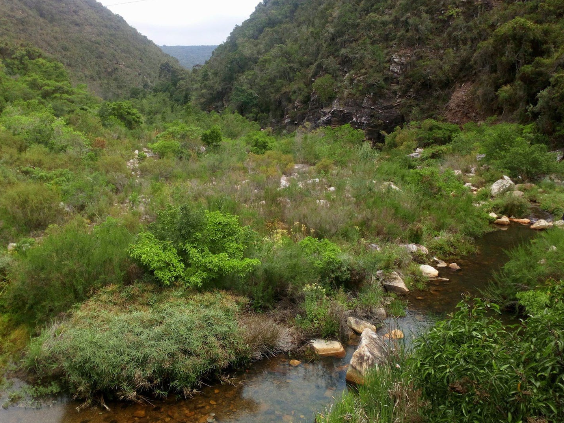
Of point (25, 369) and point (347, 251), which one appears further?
point (347, 251)

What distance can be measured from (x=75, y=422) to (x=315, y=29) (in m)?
42.1

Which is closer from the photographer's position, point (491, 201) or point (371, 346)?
point (371, 346)

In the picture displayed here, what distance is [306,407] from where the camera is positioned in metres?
4.68

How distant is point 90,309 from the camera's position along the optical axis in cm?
559

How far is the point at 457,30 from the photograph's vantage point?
30632 millimetres

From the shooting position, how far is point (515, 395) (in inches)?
93.1

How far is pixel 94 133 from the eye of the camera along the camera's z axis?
17.8 meters

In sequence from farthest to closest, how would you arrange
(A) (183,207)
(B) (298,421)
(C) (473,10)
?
(C) (473,10) > (A) (183,207) > (B) (298,421)

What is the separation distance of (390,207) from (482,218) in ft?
10.6

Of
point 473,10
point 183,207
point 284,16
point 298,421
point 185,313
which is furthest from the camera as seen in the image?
point 284,16

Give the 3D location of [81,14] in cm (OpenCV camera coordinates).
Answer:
(-3527, -3454, 6831)

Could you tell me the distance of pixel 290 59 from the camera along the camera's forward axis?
41.3m

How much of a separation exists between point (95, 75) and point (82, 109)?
132 feet

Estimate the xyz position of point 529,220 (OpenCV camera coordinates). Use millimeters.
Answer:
(7668, 297, 12144)

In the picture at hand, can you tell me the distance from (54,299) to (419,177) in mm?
10479

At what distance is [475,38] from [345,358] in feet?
101

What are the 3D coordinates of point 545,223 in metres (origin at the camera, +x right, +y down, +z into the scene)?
(7.62, 0.38, 11.37)

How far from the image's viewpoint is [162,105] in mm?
37747

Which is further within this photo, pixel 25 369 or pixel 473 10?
pixel 473 10

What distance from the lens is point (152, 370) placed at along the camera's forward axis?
4679mm

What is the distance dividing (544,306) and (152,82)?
73542mm

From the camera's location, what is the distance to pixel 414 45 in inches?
1272
